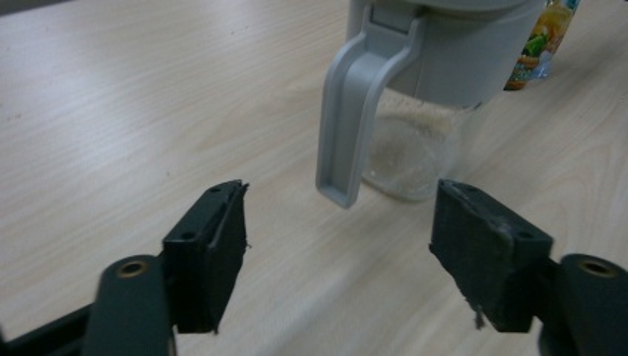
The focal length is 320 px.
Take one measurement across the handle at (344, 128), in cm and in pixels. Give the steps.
True size ≈ 7.6 cm
Edge pixels: (318, 189), (389, 28)
Size in pixels = √((389 − 318)² + (189 − 28)²) = 176 px
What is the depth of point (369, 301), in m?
0.15
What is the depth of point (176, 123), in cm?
23.7
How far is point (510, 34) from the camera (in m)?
0.12
